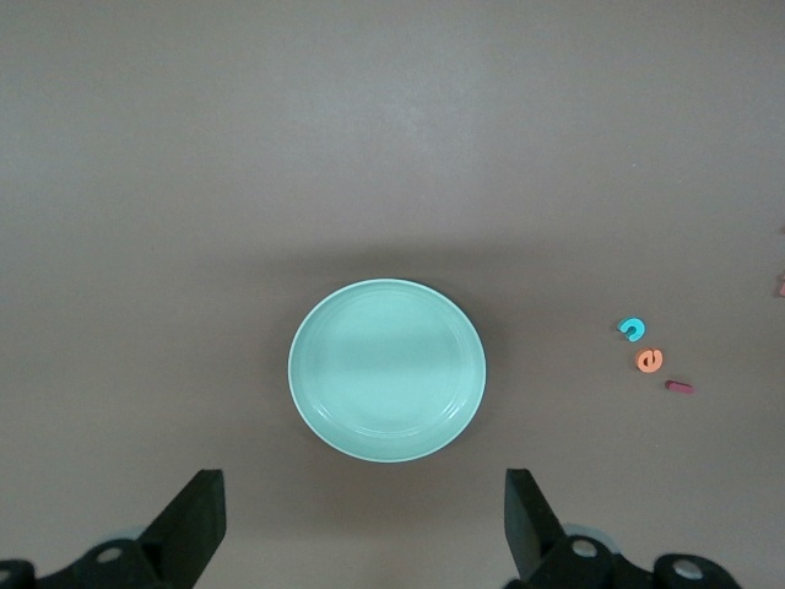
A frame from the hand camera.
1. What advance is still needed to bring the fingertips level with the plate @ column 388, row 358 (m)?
Approx. 0.326 meters
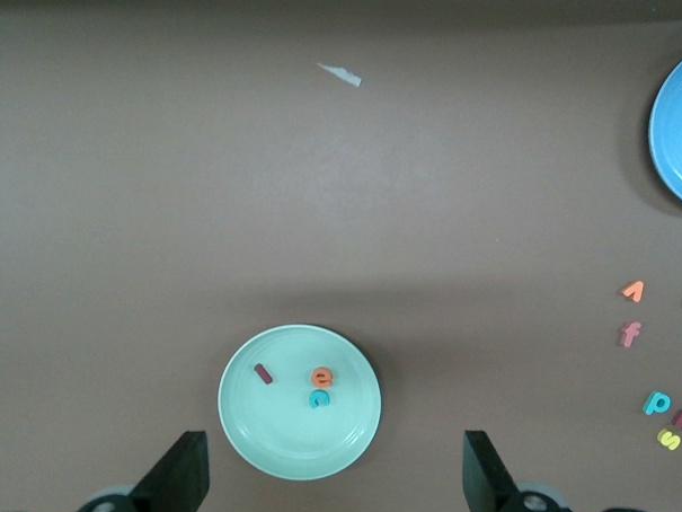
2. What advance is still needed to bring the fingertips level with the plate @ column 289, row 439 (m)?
Approx. 0.373 meters
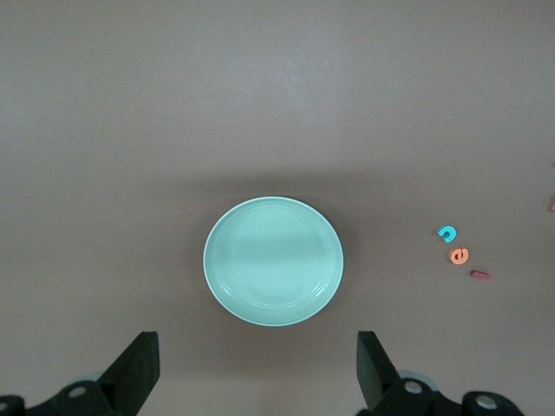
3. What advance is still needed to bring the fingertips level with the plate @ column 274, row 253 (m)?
Approx. 0.325 meters
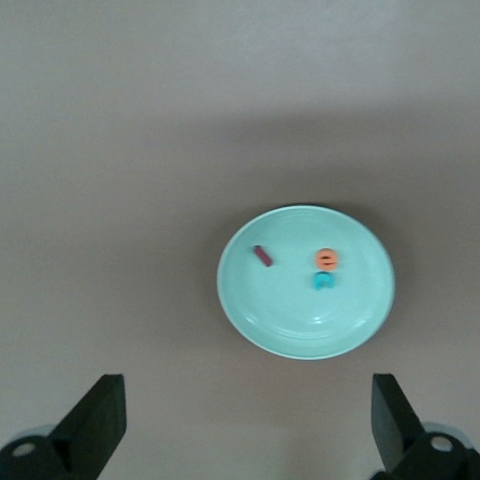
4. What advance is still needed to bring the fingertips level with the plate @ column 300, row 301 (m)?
Approx. 0.335 meters
